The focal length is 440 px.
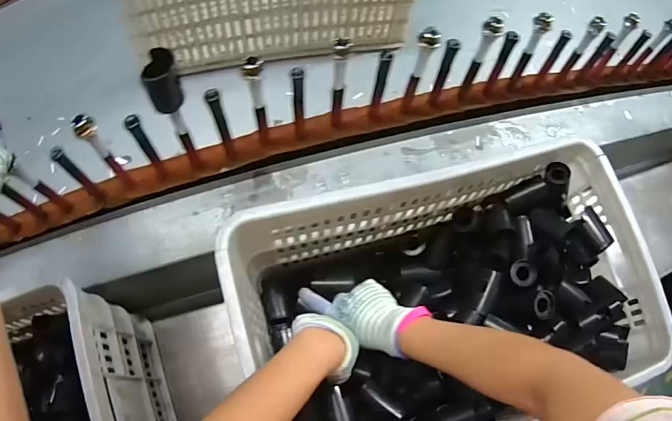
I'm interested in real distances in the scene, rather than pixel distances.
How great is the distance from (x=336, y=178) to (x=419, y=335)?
0.830ft

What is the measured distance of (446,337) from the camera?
459 mm

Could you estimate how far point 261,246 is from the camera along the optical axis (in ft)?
1.878

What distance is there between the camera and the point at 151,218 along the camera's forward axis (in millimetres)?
582

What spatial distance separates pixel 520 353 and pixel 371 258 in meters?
0.339

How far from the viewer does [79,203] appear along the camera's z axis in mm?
558

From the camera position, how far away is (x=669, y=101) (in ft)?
2.382

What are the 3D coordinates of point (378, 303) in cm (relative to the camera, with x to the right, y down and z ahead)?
(5.5, 12.1, 56.1)

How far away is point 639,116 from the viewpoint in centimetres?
70.7

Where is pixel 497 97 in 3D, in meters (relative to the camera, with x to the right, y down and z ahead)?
(0.262, -0.186, 0.666)

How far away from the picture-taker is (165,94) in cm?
41.6

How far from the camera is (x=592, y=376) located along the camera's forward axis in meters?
0.311

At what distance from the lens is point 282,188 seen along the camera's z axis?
2.009ft

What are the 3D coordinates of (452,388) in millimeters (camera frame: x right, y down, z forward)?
(147, 227, 511)

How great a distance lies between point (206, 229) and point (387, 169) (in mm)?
269

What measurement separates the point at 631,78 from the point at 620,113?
4.24 inches
